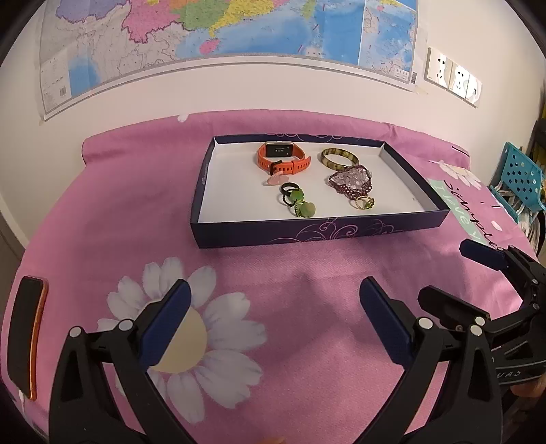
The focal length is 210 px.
[request] Looking at this photo, what's the depth of the surface at (x=221, y=97)? Report lengths in centimetres. Format: JSON
[reply] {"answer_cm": 33.7}
[request] Which is nearer to the camera, would you say: the surface at (x=432, y=226) or the surface at (x=417, y=271)? Format: JSON
[reply] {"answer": "surface at (x=417, y=271)"}
[request] Is the surface at (x=385, y=102) located more distant from the camera compared to the surface at (x=326, y=247)? Format: JSON
[reply] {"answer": true}
[request] Which is closer: the surface at (x=330, y=177), the surface at (x=273, y=365)? Format: JSON
[reply] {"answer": "surface at (x=273, y=365)"}
[request] Could you tell me how far apart the surface at (x=221, y=97) and the surface at (x=385, y=102) really are? Report lengths in centimetres. Format: JSON
[reply] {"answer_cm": 34.0}
[request] Say how far the surface at (x=417, y=271) is from the surface at (x=273, y=365). Report lengths in centimetres. Format: JSON
[reply] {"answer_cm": 16.3}
[request] Quick check: how far is the surface at (x=330, y=177) from the surface at (x=326, y=247)? Report lengths in centimetres. Format: JSON
[reply] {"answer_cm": 10.7}
